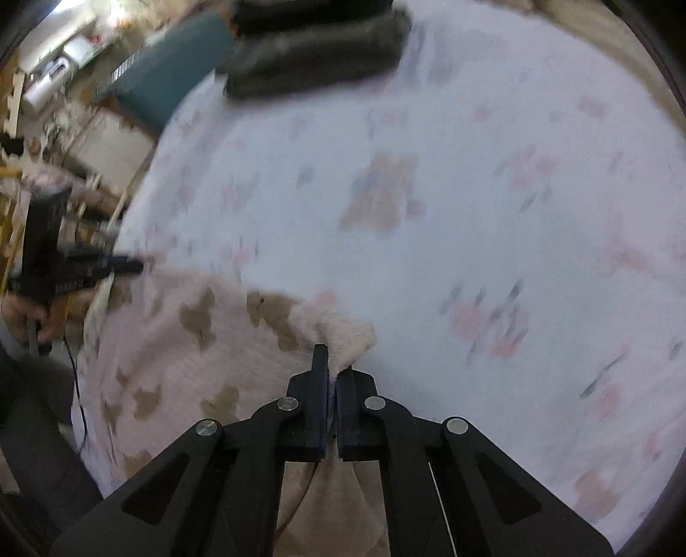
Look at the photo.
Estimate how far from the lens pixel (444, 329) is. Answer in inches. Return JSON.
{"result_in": 5.7}
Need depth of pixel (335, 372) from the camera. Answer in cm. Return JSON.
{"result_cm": 10.8}
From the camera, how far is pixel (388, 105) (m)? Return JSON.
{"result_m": 0.221}
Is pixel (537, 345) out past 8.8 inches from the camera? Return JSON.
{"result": false}
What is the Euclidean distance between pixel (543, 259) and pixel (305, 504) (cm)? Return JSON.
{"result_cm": 20.8}
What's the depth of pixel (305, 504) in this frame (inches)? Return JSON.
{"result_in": 4.5}
